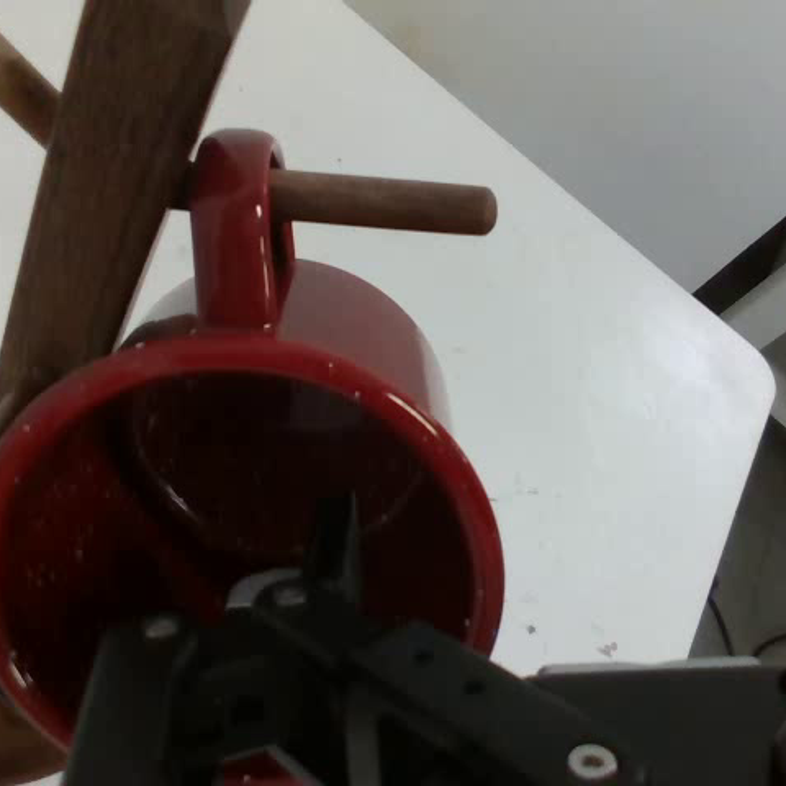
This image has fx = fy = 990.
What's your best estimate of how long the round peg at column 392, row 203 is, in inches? Roughly 1.7 in at its longest.
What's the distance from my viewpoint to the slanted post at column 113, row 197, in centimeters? Depth: 18.9 cm.
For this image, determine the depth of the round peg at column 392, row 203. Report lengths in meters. About 0.186 m.
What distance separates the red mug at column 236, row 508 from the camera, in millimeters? That's 255 mm.
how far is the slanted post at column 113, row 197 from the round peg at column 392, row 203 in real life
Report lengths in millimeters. Estimated: 53 mm.
